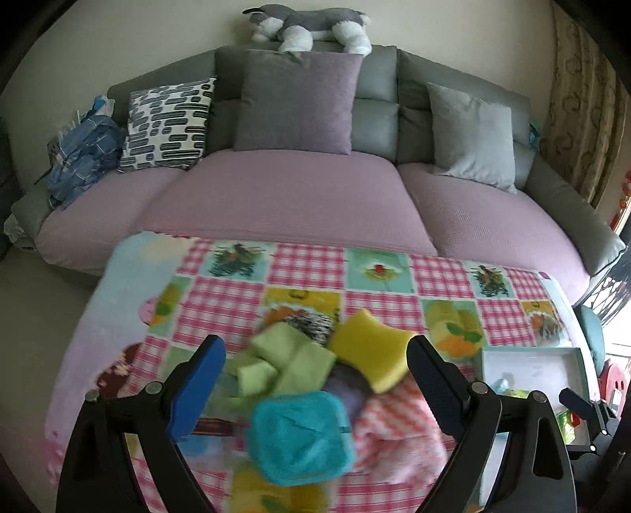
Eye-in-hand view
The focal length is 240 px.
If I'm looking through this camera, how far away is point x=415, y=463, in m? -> 0.170 meters
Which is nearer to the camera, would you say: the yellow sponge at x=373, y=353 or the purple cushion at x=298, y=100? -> the yellow sponge
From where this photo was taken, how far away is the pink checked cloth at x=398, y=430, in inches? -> 7.6 inches
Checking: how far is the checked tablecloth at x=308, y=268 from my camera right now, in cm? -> 39.4 centimeters
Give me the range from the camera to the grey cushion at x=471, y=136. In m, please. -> 0.627 meters
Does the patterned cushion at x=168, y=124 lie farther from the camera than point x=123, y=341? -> yes
